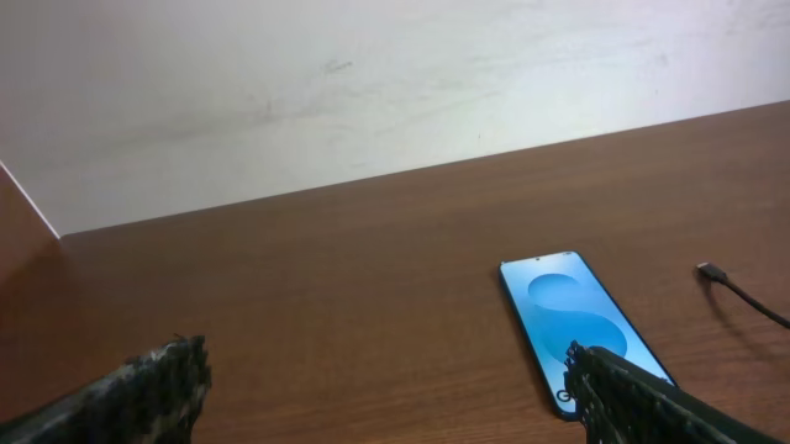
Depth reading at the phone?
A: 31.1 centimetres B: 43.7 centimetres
A
